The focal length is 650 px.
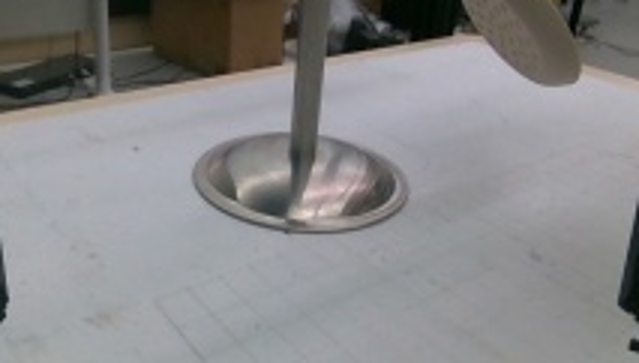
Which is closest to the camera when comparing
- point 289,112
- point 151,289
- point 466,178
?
point 151,289

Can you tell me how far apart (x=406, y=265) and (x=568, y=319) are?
0.09 m

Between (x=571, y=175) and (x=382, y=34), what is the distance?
7.616ft

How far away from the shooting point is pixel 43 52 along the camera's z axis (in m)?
2.48

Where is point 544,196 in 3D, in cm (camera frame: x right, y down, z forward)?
(15.6, 1.0, 47.9)

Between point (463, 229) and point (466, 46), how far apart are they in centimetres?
47.0

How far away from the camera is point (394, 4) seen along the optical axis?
3.40 meters

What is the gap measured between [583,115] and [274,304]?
1.382 ft

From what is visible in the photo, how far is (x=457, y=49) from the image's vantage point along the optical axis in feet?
2.68

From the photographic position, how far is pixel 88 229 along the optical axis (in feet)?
1.25

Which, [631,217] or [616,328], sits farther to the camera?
[631,217]

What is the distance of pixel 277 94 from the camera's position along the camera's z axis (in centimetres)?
62.4

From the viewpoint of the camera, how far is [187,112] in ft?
1.85

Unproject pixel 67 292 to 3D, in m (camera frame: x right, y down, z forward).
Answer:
(-0.131, 0.058, 0.329)

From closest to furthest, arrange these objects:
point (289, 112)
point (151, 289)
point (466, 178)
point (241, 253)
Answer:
point (151, 289)
point (241, 253)
point (466, 178)
point (289, 112)

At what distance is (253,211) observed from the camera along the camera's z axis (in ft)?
1.35

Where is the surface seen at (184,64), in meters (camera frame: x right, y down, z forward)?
(-0.565, -0.489, 2.655)

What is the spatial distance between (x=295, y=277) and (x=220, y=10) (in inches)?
85.53

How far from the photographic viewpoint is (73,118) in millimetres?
528

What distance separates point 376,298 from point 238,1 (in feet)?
7.08

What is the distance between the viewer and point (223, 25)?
2406 millimetres

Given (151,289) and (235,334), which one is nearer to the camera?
(235,334)

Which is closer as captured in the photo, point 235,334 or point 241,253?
point 235,334
